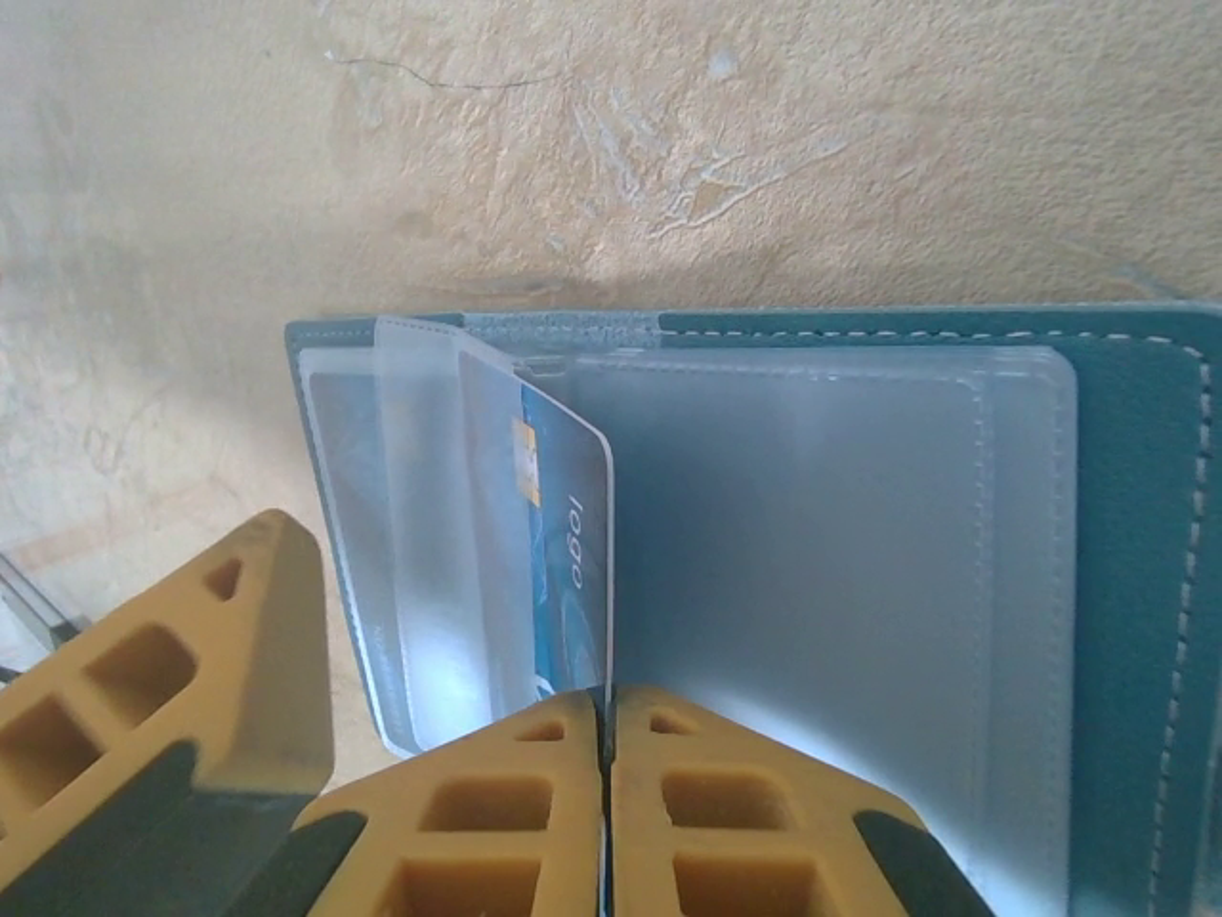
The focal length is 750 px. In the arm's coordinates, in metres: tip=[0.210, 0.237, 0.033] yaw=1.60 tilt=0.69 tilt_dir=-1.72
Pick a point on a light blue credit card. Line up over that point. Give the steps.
Light blue credit card: pixel (568, 545)
Going straight down, the gripper lands at: (692, 659)
Gap right in the picture ≈ -0.018 m
Gap up in the picture ≈ 0.016 m
Picture right, in the arm's axes = (cos(yaw), sin(yaw)) = (cos(1.60), sin(1.60)) = (-0.029, 1.000)
Picture up, in the arm's axes = (-sin(yaw), cos(yaw)) = (-1.000, -0.029)
Move = gap right × picture right + gap up × picture up = -0.018 × (-0.029, 1.000) + 0.016 × (-1.000, -0.029) = (-0.015, -0.018) m
New position = tip + move = (0.210, 0.237) + (-0.015, -0.018) = (0.195, 0.219) m
Length of the move = √((-0.015)² + (-0.018)²) = 0.023 m
Lined up before the move (within 0.02 m)? 0.023 ≥ 0.02, so no
